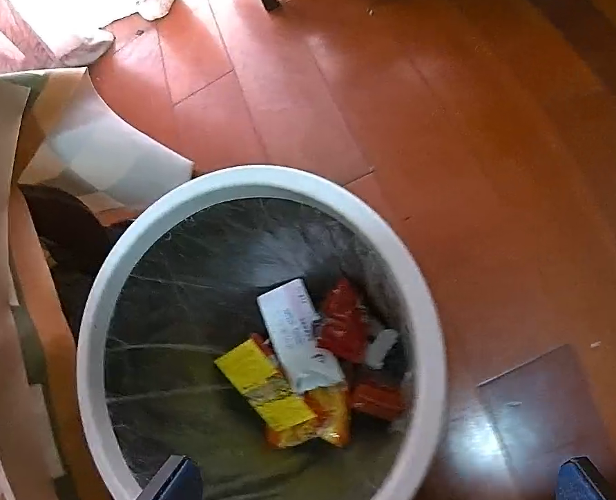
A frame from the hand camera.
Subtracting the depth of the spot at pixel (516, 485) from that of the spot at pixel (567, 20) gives 15.0 cm.
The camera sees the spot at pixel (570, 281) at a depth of 42.1 cm.
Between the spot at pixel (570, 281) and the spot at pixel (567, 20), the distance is 44.6 cm.
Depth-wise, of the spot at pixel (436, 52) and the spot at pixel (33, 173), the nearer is the spot at pixel (33, 173).
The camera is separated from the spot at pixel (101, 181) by 50.9 cm.
